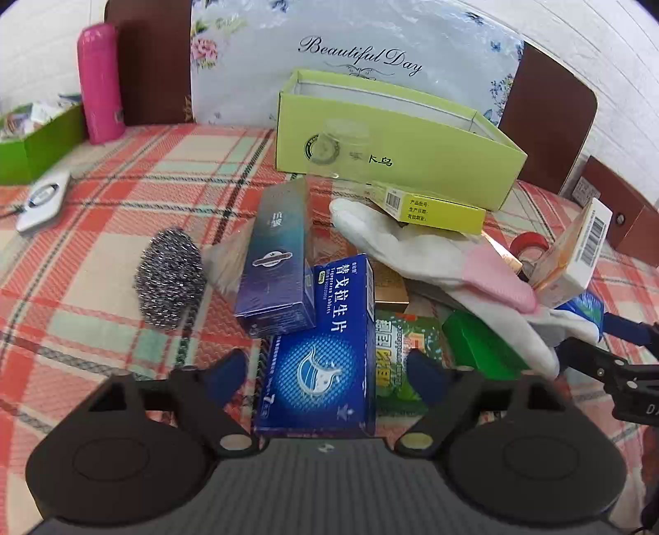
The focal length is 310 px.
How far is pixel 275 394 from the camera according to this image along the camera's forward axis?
127 mm

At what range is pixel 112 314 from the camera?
0.17 m

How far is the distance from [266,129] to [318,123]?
0.535ft

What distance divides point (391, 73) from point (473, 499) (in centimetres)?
46.4

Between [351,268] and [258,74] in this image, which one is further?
[258,74]

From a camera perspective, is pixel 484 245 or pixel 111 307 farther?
pixel 484 245

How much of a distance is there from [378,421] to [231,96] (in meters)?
0.45

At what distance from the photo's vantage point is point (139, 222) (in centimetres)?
23.6

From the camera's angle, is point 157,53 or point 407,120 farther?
point 157,53

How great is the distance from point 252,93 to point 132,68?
0.703 ft

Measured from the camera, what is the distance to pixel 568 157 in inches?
16.48

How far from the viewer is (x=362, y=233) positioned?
0.21 m

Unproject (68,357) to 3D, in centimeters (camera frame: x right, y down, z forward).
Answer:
(-17.1, 5.2, 14.5)

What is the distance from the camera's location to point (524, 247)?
257 mm

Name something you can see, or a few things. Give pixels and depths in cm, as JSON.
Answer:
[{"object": "blue tablet box", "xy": [319, 354], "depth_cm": 13.3}]

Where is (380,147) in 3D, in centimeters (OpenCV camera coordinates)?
(5.7, -13.4, 28.8)

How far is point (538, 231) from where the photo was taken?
349 millimetres

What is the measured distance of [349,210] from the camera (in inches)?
8.74
